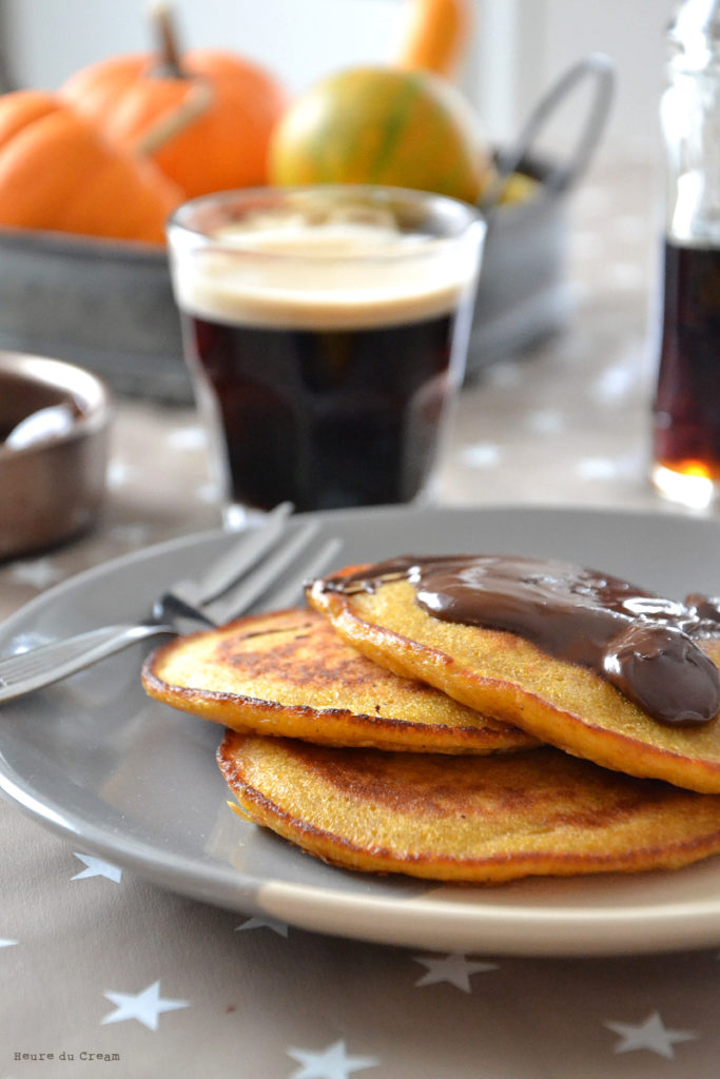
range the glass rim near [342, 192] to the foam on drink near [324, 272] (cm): 6
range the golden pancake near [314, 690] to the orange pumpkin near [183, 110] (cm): 32
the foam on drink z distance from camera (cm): 48
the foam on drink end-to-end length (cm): 8
